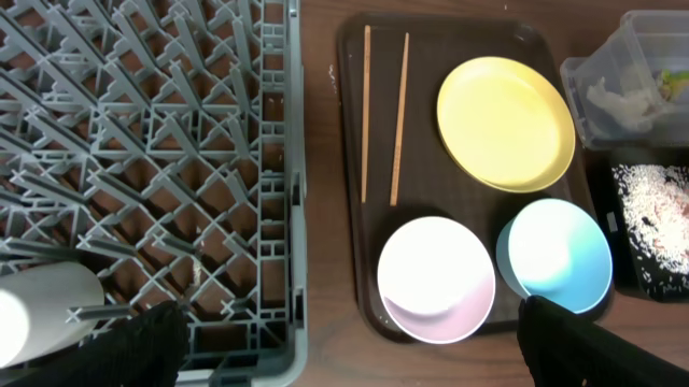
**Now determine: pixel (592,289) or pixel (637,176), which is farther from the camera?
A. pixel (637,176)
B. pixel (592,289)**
A. pixel (637,176)

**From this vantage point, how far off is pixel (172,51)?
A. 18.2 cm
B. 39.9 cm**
B. 39.9 cm

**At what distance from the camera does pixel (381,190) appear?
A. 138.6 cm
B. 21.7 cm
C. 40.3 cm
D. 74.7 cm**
C. 40.3 cm

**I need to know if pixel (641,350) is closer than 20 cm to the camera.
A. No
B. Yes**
B. Yes

